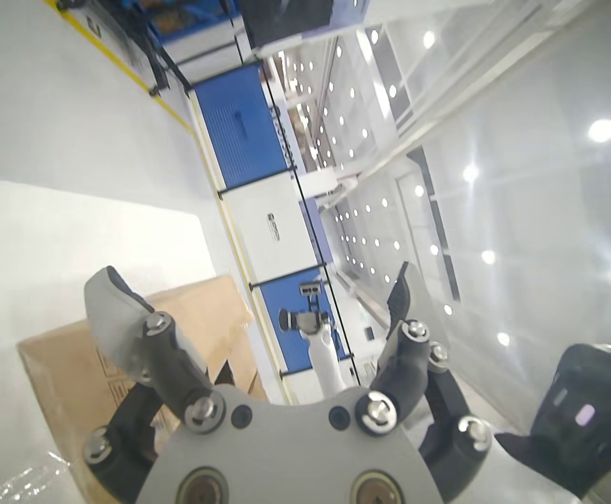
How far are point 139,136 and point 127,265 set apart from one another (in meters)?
1.754

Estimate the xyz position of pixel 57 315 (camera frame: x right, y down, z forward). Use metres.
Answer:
(-0.310, 0.078, 0.281)

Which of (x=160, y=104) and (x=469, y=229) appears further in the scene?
(x=469, y=229)

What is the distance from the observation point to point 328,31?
2744 millimetres

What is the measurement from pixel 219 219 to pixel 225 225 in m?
0.171

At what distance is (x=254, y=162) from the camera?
120.72 inches

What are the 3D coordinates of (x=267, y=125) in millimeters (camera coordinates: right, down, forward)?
(-329, -1733, 2999)

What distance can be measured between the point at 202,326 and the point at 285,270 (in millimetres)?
2938

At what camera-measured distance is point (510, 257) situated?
11.679 ft

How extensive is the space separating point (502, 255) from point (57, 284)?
5.134 m

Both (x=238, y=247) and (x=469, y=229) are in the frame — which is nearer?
(x=238, y=247)

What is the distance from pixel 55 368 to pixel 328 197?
7.194 m

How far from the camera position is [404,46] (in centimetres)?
366.6

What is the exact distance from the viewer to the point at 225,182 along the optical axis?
10.249 ft

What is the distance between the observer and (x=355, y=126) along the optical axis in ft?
18.261

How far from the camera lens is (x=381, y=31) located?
3951 mm

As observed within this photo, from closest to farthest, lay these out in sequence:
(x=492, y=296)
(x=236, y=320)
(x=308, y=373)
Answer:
(x=236, y=320) → (x=308, y=373) → (x=492, y=296)

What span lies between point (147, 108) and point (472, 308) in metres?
6.189

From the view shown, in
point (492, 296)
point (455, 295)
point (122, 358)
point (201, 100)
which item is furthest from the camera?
point (455, 295)

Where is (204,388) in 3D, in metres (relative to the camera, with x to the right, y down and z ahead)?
(-0.027, 0.041, 0.069)

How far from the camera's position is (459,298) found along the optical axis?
16.180ft

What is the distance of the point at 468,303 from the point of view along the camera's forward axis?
470.6 cm

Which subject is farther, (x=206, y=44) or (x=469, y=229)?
(x=469, y=229)
